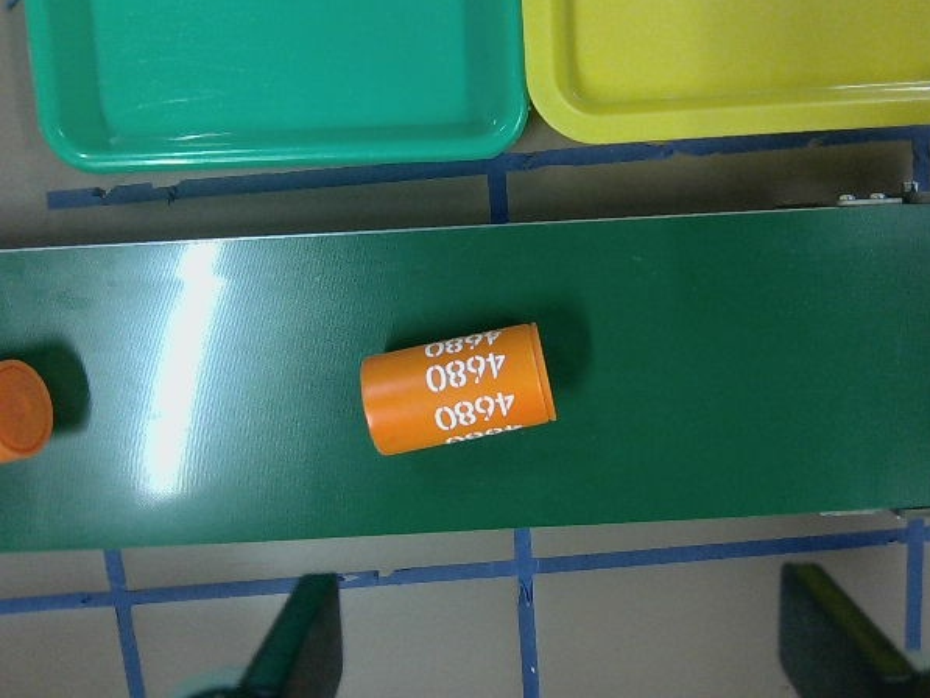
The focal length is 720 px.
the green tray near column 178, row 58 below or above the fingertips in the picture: Above.
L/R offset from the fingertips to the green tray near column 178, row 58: Left 18.6 cm.
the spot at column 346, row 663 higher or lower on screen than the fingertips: Lower.
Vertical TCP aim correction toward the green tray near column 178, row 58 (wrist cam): Up.
